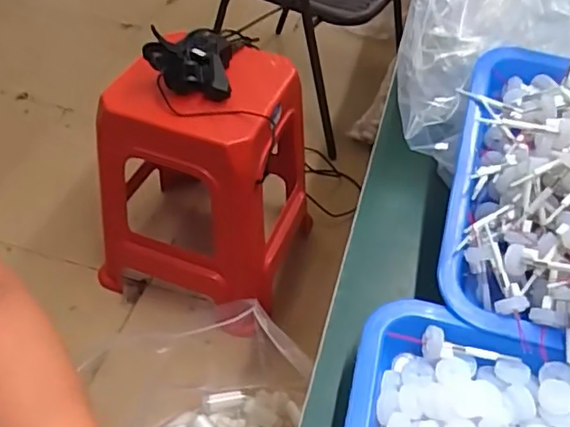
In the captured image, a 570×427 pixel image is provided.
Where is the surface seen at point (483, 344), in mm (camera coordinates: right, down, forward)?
(128, 84, 369)

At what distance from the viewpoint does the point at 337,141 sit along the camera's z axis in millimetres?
1794

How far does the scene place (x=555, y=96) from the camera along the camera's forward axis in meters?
0.43

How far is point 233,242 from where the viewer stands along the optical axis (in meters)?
1.10

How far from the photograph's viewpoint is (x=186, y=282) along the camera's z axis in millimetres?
1148

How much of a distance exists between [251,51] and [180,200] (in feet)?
1.59

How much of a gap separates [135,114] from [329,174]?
2.408ft

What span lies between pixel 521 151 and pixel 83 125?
147.3 centimetres

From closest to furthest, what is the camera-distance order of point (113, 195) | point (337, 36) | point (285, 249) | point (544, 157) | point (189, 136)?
point (544, 157), point (189, 136), point (113, 195), point (285, 249), point (337, 36)

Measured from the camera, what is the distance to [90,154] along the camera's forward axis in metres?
1.69

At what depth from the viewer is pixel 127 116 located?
97.6 cm

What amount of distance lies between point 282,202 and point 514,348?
1086 millimetres

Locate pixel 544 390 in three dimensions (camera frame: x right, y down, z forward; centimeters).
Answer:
(15.7, 10.7, 34.7)

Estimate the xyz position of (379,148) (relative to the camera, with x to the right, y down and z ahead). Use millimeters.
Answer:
(88, -60, 534)

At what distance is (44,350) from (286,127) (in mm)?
982

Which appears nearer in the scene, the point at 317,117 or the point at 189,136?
the point at 189,136

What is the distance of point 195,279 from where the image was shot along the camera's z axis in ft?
3.71

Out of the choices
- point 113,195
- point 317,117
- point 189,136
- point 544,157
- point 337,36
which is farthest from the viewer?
point 337,36

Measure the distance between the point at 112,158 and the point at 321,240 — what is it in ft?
1.89

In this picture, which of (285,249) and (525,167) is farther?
(285,249)

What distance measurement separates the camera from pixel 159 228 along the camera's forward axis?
1521 millimetres

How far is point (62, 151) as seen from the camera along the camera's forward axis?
1.73m

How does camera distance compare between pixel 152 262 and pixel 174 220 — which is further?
pixel 174 220
